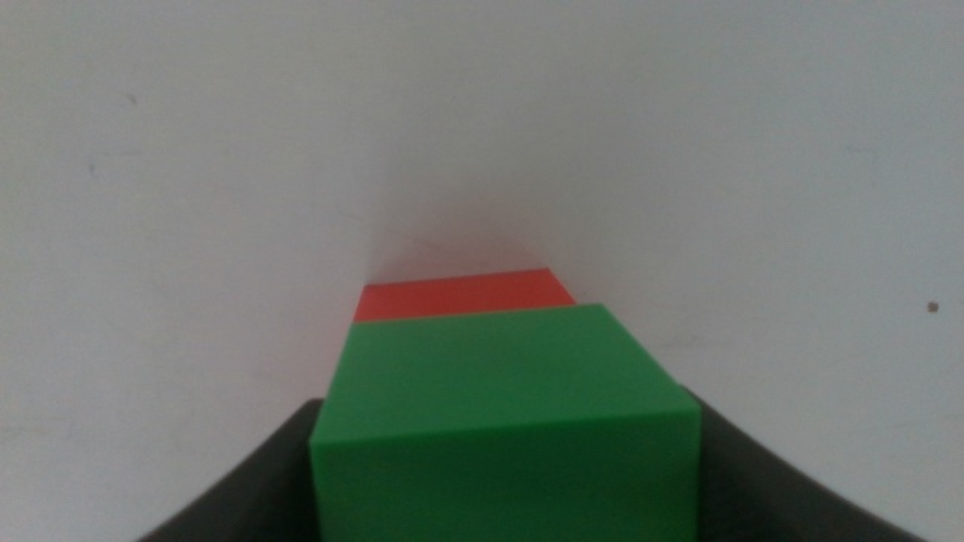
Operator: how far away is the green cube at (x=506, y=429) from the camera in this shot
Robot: 92 millimetres
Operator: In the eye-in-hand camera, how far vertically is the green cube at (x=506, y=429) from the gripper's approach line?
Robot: up: 17 millimetres
